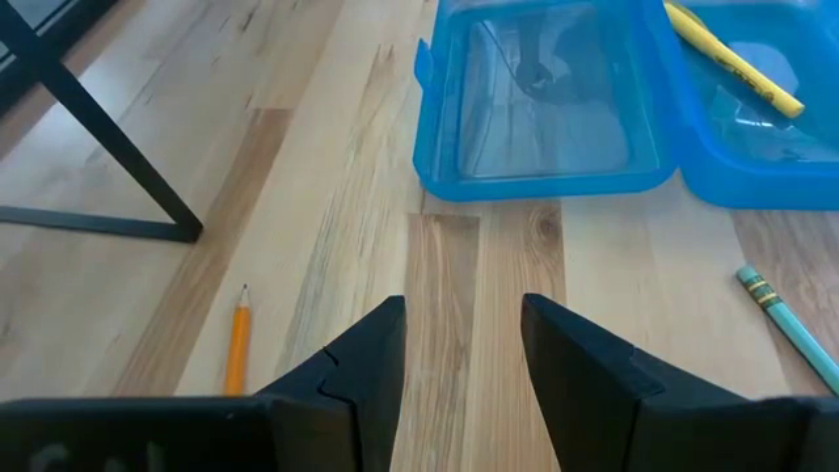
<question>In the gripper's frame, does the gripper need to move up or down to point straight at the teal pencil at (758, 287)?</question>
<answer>down</answer>
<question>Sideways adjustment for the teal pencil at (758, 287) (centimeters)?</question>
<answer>14.6 centimeters right</answer>
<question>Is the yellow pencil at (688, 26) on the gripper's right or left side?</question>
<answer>right</answer>
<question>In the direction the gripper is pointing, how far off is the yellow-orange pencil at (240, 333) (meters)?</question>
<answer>0.080 meters</answer>
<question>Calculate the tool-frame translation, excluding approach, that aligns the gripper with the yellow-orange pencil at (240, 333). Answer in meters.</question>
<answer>0.099 meters left, 0.057 meters down</answer>
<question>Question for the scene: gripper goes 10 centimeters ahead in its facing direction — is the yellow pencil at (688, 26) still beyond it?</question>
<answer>yes</answer>
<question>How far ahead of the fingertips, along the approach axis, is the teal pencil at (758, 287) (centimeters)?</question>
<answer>8.1 centimeters</answer>
